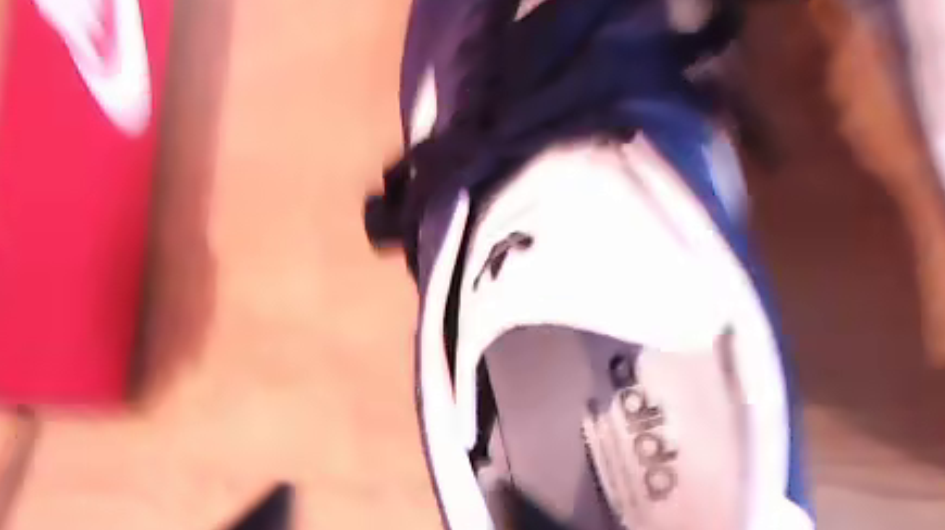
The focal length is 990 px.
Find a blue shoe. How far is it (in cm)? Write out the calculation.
Pixel: (561, 200)
Edges: (423, 295), (746, 240)
Size in pixels = √((746 − 423)² + (295 − 240)²) = 328 px
Real size ≈ 7.0 cm
Distance from the camera = focal length × real size / size in pixels = 990 × 7.0 / 328 = 21.1 cm
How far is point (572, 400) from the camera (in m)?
0.27
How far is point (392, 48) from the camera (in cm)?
35.2
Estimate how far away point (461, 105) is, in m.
0.25
